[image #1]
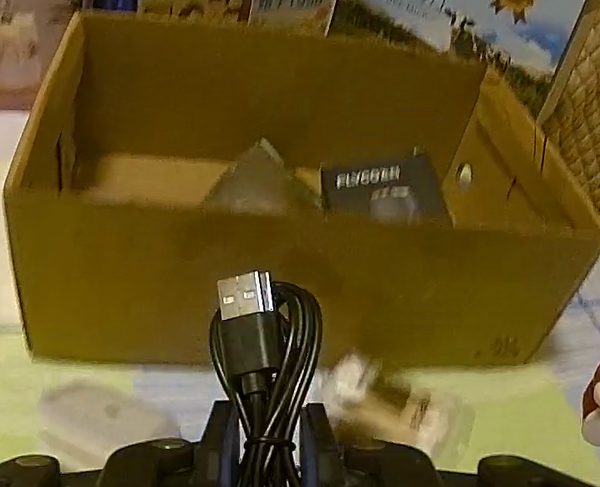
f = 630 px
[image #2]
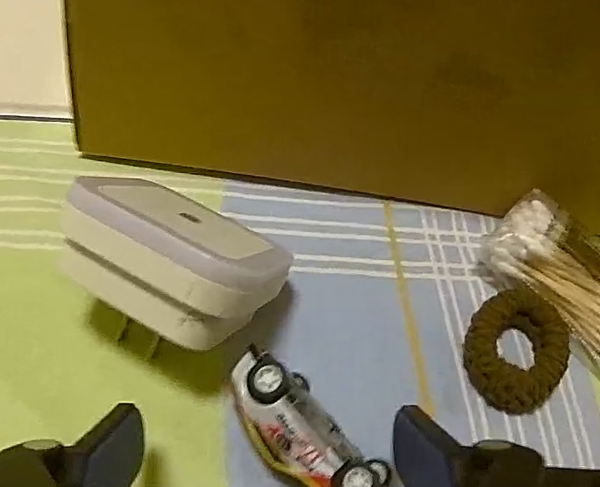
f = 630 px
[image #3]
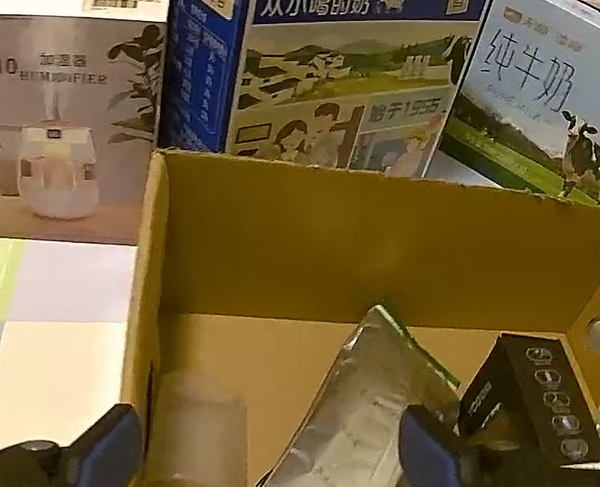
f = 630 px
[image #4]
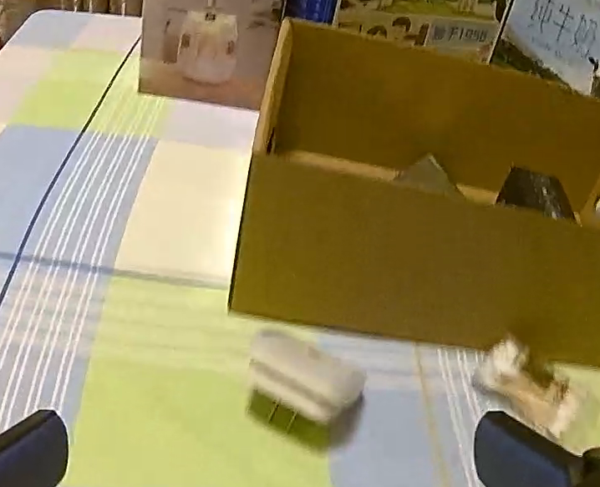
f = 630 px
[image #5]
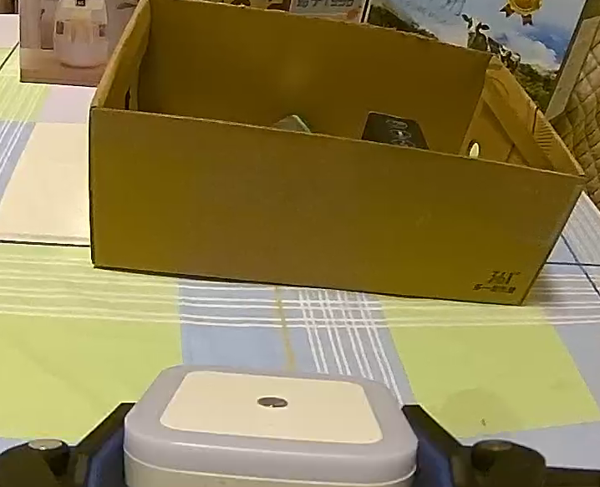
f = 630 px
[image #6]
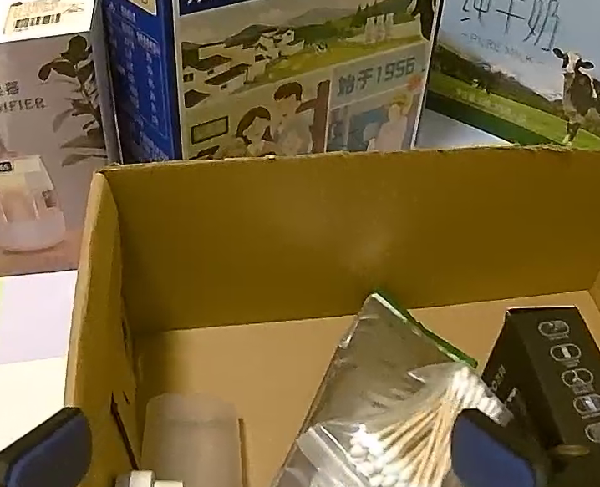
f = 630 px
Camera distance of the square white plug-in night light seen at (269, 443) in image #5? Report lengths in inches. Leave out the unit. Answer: 4.4
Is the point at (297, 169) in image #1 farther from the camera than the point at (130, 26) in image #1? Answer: yep
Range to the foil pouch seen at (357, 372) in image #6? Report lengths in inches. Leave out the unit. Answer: 12.6
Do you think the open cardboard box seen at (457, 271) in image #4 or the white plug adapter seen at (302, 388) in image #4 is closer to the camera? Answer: white plug adapter
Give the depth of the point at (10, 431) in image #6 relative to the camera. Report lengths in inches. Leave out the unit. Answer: 12.7
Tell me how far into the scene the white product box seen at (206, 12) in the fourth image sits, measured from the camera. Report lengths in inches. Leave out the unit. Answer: 21.7
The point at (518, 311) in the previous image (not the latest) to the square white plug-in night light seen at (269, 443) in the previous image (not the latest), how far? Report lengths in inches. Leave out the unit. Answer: 16.0
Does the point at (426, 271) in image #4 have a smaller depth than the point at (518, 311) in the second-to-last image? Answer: yep
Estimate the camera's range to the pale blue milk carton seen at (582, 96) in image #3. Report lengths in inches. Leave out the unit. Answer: 20.8
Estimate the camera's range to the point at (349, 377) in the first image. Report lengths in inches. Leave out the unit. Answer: 14.1
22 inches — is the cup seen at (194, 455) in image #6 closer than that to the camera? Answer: yep
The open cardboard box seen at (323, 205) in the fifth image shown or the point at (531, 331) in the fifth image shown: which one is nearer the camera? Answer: open cardboard box seen at (323, 205) in the fifth image shown
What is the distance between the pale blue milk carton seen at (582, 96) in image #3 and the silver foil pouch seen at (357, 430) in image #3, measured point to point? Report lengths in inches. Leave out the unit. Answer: 15.6
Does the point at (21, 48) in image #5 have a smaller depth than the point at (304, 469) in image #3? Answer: nope
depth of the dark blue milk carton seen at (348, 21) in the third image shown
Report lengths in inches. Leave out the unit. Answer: 14.9
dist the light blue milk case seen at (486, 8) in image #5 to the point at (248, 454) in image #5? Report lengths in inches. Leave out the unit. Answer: 27.7
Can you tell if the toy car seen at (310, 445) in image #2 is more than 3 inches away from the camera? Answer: yep
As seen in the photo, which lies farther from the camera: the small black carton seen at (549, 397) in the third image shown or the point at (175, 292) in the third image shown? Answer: point at (175, 292) in the third image shown
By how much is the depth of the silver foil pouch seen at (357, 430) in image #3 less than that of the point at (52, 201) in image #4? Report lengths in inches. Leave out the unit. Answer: 6.0
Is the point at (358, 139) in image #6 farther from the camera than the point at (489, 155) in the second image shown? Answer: yep
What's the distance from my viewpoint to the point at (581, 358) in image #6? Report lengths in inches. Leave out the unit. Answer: 11.3
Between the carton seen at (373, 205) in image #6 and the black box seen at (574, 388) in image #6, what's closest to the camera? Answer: black box
